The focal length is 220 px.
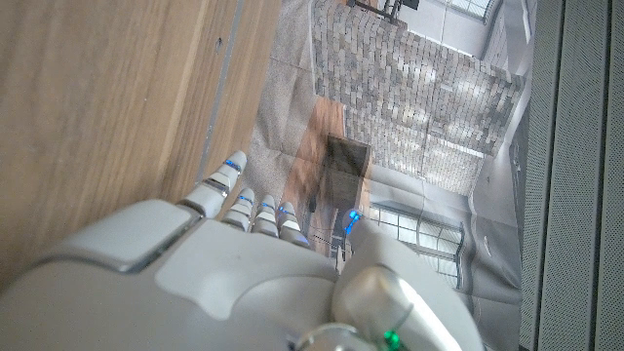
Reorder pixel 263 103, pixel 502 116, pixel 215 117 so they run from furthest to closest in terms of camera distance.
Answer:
pixel 502 116, pixel 263 103, pixel 215 117

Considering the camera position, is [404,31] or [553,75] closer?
[404,31]

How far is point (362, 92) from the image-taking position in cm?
60.3

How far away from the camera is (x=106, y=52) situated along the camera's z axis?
108 millimetres

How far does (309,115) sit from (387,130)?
0.223 m

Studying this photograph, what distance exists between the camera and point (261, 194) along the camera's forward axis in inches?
20.72

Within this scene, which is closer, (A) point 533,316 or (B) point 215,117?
(B) point 215,117

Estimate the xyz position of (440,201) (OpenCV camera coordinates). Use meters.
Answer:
(0.366, 0.052, 0.597)

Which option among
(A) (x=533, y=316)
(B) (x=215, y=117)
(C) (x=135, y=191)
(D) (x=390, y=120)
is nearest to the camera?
(C) (x=135, y=191)

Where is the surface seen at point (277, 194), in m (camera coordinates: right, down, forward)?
(-0.075, 0.031, 0.535)

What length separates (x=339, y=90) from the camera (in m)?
0.591

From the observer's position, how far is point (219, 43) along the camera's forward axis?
23.5 cm

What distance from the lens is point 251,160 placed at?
531 millimetres

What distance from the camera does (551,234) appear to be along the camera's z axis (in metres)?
1.125

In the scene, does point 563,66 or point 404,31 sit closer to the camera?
point 404,31

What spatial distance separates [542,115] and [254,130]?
1.663m

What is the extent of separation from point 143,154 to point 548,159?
1777 millimetres

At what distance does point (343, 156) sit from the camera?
57.0cm

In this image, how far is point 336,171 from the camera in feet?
1.861

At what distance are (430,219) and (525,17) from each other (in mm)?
733

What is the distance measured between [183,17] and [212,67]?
6.5cm

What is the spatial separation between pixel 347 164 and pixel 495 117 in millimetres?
502

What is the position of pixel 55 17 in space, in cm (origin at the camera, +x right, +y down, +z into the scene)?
(-9.8, -5.9, 8.4)
